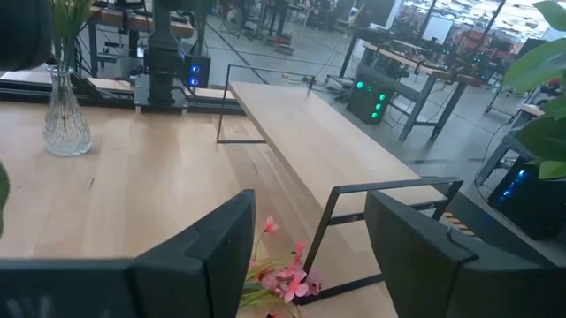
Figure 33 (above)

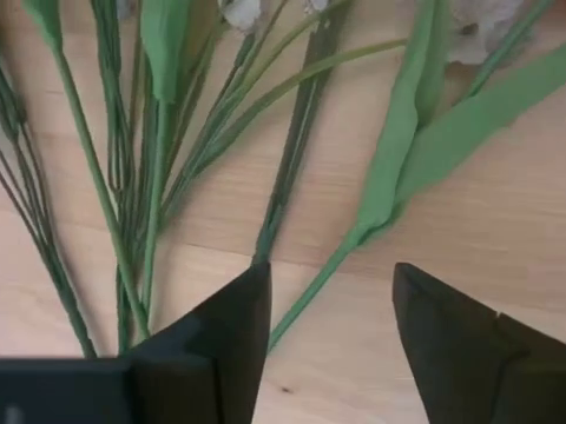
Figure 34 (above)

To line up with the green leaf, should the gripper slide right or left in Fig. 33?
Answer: right
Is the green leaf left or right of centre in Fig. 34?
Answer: right
